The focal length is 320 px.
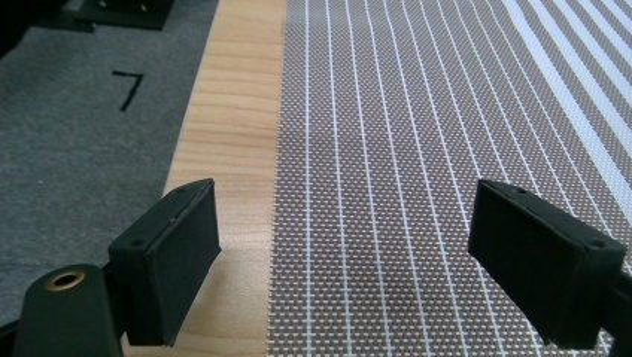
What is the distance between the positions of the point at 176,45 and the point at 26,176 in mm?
632

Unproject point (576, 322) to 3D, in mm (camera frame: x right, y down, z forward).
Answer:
(53, 29, 65)

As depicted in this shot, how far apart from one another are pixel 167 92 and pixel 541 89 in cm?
107.4

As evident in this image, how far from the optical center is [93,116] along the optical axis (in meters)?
0.954

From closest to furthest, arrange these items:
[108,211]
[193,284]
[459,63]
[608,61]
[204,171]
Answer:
[193,284] < [204,171] < [459,63] < [608,61] < [108,211]

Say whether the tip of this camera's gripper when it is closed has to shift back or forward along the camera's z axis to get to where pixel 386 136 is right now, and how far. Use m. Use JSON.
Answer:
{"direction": "forward", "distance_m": 0.035}

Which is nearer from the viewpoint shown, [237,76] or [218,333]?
[218,333]

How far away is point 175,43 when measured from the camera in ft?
3.828

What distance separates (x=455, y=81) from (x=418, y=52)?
1.08 inches

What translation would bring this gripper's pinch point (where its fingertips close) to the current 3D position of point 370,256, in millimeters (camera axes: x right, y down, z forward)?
(10, 21, 4)

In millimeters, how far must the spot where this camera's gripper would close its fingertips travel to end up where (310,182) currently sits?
22

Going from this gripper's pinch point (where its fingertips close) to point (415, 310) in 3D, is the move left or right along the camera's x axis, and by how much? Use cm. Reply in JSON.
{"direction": "right", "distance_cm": 2.4}

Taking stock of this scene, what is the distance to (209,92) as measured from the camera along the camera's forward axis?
15.1cm

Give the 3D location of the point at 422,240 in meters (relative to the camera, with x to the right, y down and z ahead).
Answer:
(0.040, 0.023, 0.123)

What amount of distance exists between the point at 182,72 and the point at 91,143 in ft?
1.218

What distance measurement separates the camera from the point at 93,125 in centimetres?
93.7

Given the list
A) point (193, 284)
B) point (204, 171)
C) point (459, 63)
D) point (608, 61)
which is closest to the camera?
point (193, 284)

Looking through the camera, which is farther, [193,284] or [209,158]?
[209,158]

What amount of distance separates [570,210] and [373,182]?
87mm

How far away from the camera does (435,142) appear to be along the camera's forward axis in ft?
0.494

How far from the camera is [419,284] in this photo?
11.4 cm

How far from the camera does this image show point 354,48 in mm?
180

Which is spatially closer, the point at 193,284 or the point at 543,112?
the point at 193,284

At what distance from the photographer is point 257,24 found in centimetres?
18.2

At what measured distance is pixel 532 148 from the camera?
156 millimetres

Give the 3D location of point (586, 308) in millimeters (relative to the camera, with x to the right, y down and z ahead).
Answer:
(54, 26, 64)

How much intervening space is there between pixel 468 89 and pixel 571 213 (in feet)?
0.253
